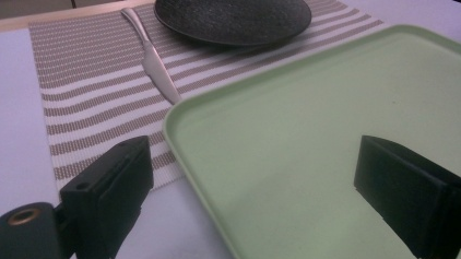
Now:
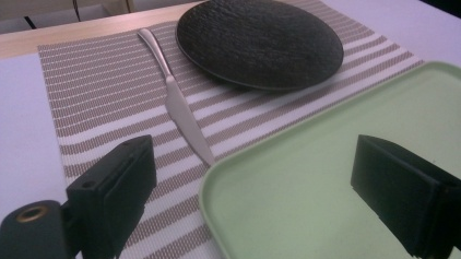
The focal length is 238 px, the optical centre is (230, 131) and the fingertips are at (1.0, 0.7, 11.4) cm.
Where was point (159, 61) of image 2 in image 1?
[139, 31]
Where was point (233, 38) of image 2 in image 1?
[209, 12]
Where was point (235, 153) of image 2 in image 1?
[201, 93]
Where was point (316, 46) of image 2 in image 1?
[287, 15]
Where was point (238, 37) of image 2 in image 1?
[214, 11]
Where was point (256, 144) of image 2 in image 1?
[222, 88]
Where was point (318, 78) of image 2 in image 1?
[286, 37]
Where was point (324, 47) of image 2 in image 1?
[295, 15]
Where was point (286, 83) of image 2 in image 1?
[256, 42]
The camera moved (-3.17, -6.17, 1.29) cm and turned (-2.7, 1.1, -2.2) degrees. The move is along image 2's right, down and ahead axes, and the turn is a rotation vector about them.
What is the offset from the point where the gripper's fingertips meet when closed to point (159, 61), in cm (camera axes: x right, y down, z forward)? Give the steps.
Match in image 1: (139, 31)
Lens distortion: small
Without the rotation = (139, 31) rotated by (2.7, -1.1, 2.2) degrees = (136, 13)
Shift in y = 13 - 61 = -48 px
Pixels from centre = 13 - 131 = -118 px
Depth = (focal length * move down - pixels from centre * move ahead) / shift = (238 * (-6.17) - (-118) * 1.29) / (-48) = (-1468.46 - (-152.22)) / (-48) = -1316.24 / (-48) = 27.4 cm
Right of the camera = (x - centre x) * depth / focal length = (159 - 230) * 27.4 / 238 = -8.2 cm
Down from the camera = (y - centre y) * depth / focal length = (61 - 131) * 27.4 / 238 = -8.1 cm
Offset = (right, down, depth) - fingertips = (-8.2, -8.1, 27.4) - (1.0, 0.7, 11.4) = (-9.2, -8.8, 16.0) cm
If I closed now, would that point be between the fingertips? no
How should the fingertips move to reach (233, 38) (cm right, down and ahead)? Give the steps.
Match in image 1: (209, 12)
Lens distortion: small
Without the rotation = (209, 12) rotated by (2.7, -1.1, 2.2) degrees = (209, -3)
Shift in y = -3 - 38 = -41 px
Pixels from centre = -3 - 131 = -134 px
Depth = (focal length * move down - pixels from centre * move ahead) / shift = (238 * (-6.17) - (-134) * 1.29) / (-41) = (-1468.46 - (-172.86)) / (-41) = -1295.6 / (-41) = 31.6 cm
Right of the camera = (x - centre x) * depth / focal length = (233 - 230) * 31.6 / 238 = 0.4 cm
Down from the camera = (y - centre y) * depth / focal length = (38 - 131) * 31.6 / 238 = -12.3 cm
Offset = (right, down, depth) - fingertips = (0.4, -12.3, 31.6) - (1.0, 0.7, 11.4) = (-0.6, -13.0, 20.2) cm
If I closed now, would that point be between the fingertips? no
